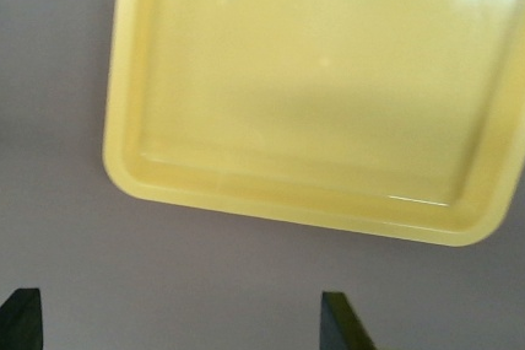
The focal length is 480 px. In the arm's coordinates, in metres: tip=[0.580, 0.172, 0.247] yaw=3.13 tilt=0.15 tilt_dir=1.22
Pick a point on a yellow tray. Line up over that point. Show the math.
Yellow tray: pixel (341, 41)
Where the gripper would land: (216, 125)
Gap right in the picture: about 0.102 m
Gap up in the picture: about 0.070 m
Picture right, in the arm's axes = (cos(yaw), sin(yaw)) = (cos(3.13), sin(3.13)) = (-1.000, 0.012)
Picture up, in the arm's axes = (-sin(yaw), cos(yaw)) = (-0.012, -1.000)
Move = gap right * picture right + gap up * picture up = 0.102 * (-1.000, 0.012) + 0.070 * (-0.012, -1.000) = (-0.103, -0.069) m
Target = tip + move = (0.580, 0.172) + (-0.103, -0.069) = (0.477, 0.103) m
Length of the move = sqrt((-0.103)^2 + (-0.069)^2) = 0.124 m
Lined up before moving (within 0.02 m)? 0.124 >= 0.02, so no
